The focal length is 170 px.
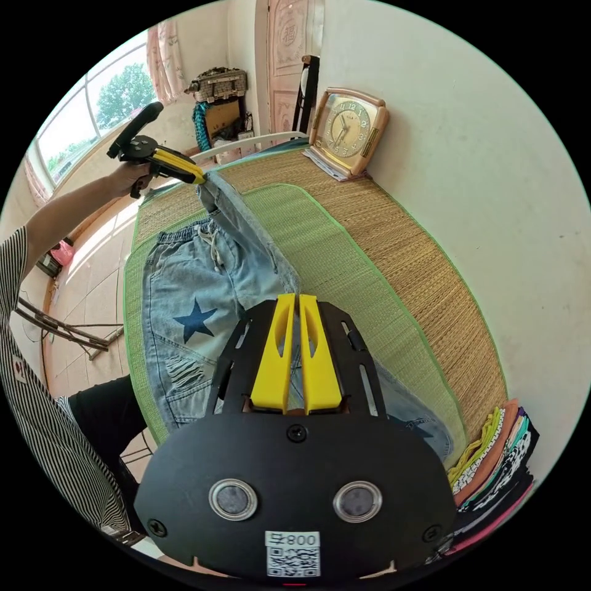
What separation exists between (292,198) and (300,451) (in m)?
0.645

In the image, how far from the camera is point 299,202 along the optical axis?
1.766 feet

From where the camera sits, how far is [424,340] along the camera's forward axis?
37.2cm

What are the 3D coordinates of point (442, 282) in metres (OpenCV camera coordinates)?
(0.477, -0.060, 0.434)

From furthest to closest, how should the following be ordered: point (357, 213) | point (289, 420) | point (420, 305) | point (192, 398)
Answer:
point (357, 213) → point (420, 305) → point (192, 398) → point (289, 420)

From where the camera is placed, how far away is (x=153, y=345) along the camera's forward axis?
0.349 m

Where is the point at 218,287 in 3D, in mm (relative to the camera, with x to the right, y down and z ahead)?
(-181, -32, 396)

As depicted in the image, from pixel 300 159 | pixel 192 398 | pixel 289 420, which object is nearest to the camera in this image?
pixel 289 420

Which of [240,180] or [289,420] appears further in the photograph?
[240,180]

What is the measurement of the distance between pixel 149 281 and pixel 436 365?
2.763 ft

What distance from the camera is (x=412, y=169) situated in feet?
1.385

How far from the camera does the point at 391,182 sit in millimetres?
536

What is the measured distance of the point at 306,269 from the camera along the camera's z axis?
1.421ft

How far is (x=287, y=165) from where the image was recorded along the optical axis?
645mm

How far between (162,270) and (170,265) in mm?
45

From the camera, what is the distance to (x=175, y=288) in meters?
0.410

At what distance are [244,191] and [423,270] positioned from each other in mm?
687

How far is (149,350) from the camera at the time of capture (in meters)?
0.342

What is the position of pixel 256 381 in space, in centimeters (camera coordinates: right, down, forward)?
(-1.5, 3.3, 6.5)

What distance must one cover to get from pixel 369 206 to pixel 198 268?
23.51 inches

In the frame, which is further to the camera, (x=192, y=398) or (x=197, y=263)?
(x=197, y=263)

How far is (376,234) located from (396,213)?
17.2 cm

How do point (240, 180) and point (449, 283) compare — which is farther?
point (240, 180)
